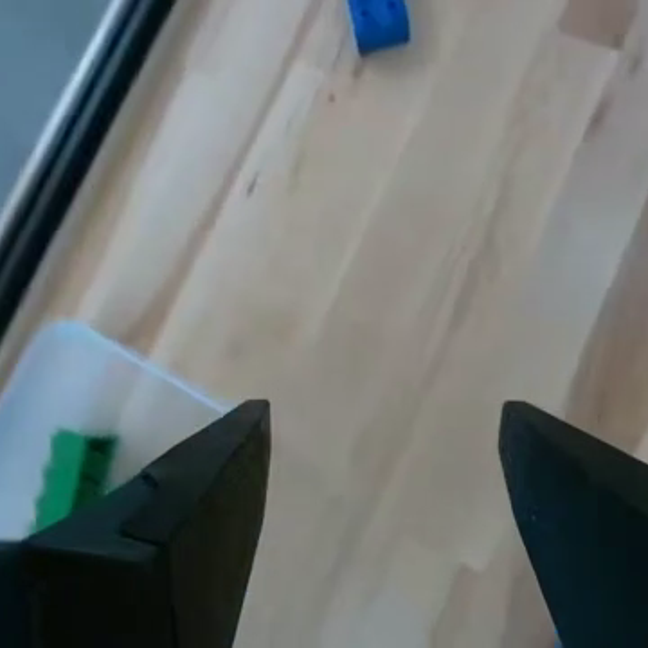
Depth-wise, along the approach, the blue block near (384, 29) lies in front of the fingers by 10.9 in.
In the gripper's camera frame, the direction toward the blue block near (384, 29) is up.
